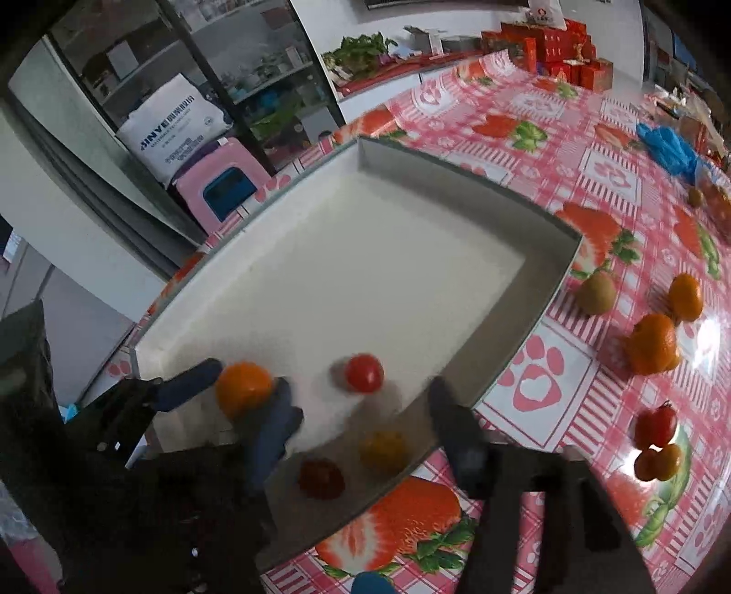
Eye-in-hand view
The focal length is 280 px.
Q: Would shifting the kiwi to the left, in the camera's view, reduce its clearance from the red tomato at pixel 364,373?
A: yes
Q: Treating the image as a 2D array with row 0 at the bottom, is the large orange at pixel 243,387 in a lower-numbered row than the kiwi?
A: yes
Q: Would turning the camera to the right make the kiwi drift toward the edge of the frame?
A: no
